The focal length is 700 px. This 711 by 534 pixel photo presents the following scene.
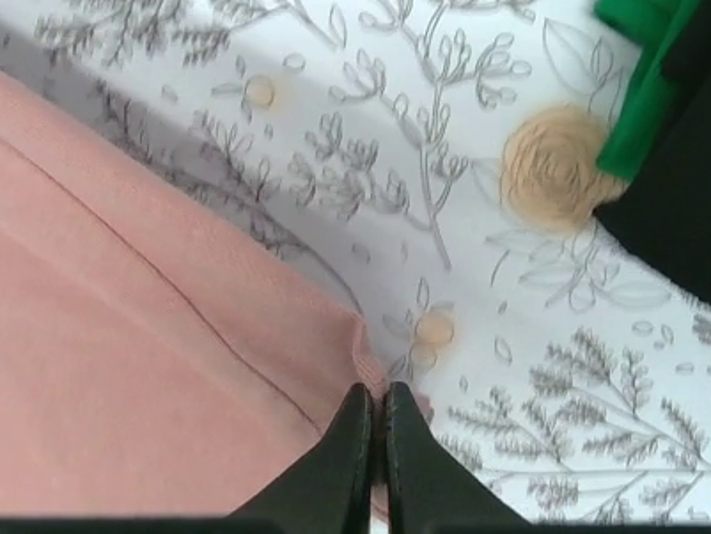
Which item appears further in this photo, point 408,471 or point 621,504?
point 621,504

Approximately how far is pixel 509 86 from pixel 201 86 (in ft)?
0.31

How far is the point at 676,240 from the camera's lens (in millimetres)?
166

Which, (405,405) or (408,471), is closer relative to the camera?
(408,471)

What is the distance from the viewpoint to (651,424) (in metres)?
0.23

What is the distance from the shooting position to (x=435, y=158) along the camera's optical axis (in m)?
0.22

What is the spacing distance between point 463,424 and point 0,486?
0.17m

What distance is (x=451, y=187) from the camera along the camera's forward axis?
0.22 m

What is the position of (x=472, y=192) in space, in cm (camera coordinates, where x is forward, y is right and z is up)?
(22.1, 3.7, 2.3)

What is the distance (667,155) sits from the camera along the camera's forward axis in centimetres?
15.7

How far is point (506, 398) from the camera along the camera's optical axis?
236 mm

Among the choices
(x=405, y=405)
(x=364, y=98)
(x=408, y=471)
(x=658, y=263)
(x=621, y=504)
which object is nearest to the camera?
(x=408, y=471)

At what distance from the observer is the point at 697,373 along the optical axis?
0.753 ft

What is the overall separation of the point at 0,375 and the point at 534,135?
194mm

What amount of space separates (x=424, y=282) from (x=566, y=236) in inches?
1.89

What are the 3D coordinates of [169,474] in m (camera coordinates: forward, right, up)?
(0.240, -0.064, -0.072)

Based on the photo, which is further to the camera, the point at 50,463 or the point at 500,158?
the point at 50,463

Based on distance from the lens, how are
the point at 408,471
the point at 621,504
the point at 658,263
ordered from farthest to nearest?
1. the point at 621,504
2. the point at 658,263
3. the point at 408,471

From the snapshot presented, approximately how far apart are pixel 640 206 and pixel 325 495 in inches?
4.50

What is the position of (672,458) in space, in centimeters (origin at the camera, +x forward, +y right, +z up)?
(23.7, 11.2, -6.8)

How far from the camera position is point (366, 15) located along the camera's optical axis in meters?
0.21

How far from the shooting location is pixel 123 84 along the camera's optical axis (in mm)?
220
